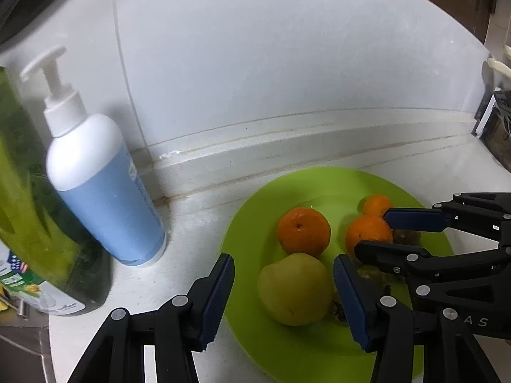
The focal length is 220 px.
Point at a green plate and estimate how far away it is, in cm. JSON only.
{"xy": [317, 358], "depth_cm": 12.3}
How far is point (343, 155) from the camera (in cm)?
28.9
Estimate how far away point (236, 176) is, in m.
0.243
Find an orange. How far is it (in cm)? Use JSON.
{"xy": [303, 230], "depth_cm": 16.3}
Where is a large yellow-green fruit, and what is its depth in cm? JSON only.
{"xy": [295, 287], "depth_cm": 12.0}
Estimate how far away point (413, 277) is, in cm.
9.9
